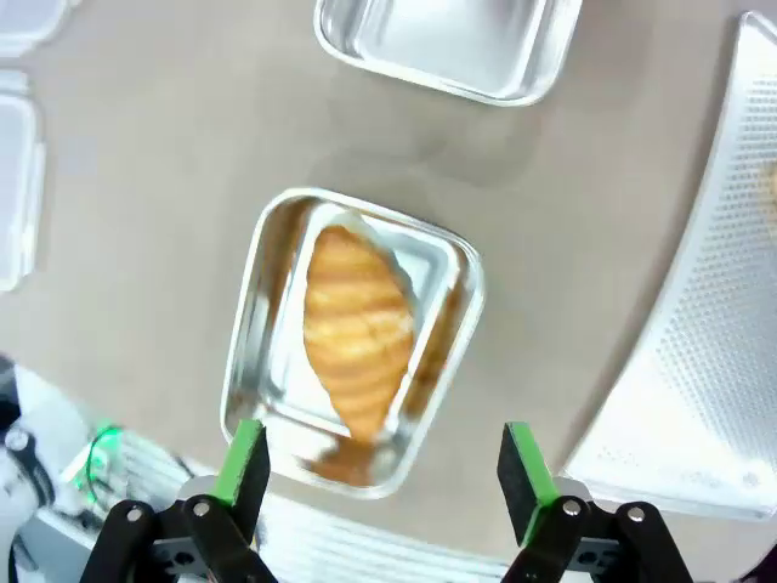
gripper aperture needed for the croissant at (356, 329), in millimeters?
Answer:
67 mm
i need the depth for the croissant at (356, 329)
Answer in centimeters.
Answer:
25.5 cm
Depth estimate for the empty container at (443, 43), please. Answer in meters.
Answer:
0.232 m
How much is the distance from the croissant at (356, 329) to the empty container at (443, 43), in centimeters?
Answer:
18.1 cm
